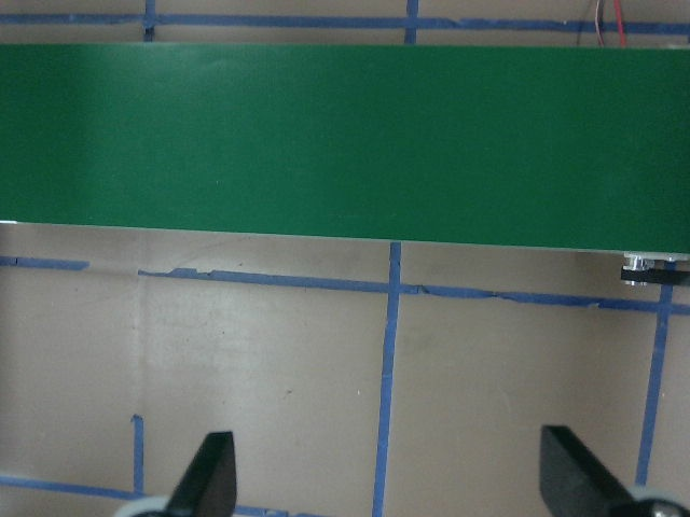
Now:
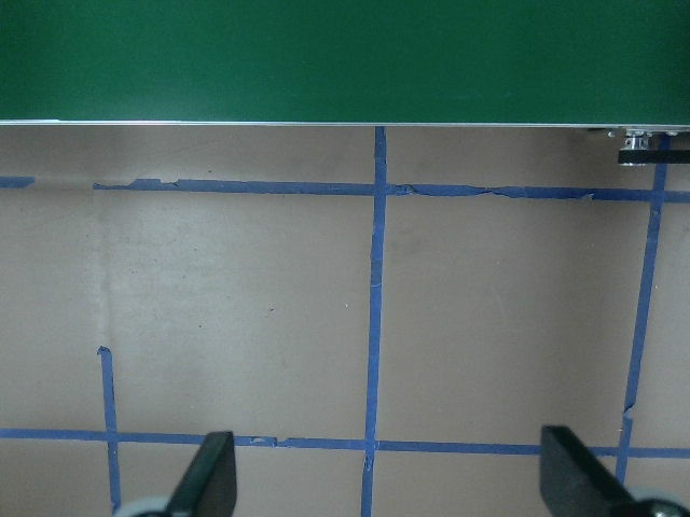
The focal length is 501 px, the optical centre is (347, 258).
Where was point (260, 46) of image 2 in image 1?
[286, 171]
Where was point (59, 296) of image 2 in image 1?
[102, 367]
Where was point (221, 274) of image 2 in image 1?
[245, 356]
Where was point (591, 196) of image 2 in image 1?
[597, 305]
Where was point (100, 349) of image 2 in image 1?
[134, 417]
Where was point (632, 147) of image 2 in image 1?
[633, 267]
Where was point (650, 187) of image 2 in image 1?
[657, 299]
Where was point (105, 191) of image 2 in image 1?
[147, 277]
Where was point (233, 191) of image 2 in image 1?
[260, 282]
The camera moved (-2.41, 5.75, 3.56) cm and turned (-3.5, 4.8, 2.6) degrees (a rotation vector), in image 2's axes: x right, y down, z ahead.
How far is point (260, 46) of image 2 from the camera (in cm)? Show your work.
Same point in image 1: (286, 171)
Lens distortion: small
With the camera's turn undone = (286, 171) rotated by (3.5, -4.8, -2.6) degrees = (237, 142)
Disparity in y = 142 - 46 = 96 px
Pixels from centre = 142 - 258 = -116 px
Depth = (focal length * move down - pixels from centre * move ahead) / disparity = (501 * 5.75 - (-116) * 3.56) / 96 = (2880.75 - (-412.96)) / 96 = 3293.71 / 96 = 34.3 cm
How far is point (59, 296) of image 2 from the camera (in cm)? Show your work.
Same point in image 1: (102, 367)
Lens distortion: small
With the camera's turn undone = (102, 367) rotated by (3.5, -4.8, -2.6) degrees = (56, 352)
Disparity in y = 352 - 296 = 56 px
Pixels from centre = 352 - 258 = 94 px
Depth = (focal length * move down - pixels from centre * move ahead) / disparity = (501 * 5.75 - 94 * 3.56) / 56 = (2880.75 - 334.64) / 56 = 2546.11 / 56 = 45.5 cm
